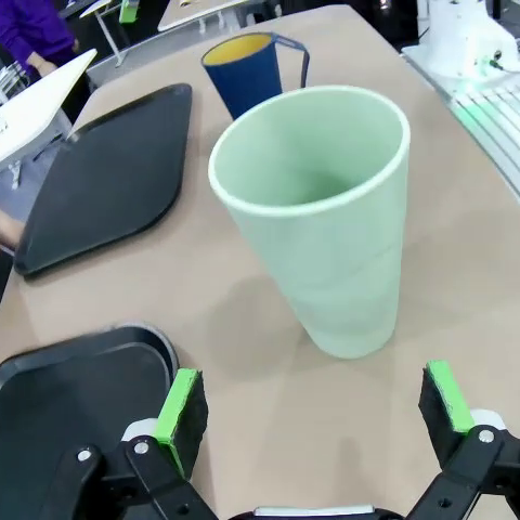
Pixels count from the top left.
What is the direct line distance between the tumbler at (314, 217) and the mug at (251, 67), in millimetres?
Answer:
Close to 279 millimetres.
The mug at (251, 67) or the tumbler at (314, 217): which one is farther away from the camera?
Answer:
the mug
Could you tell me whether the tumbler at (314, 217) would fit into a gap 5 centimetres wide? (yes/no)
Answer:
no
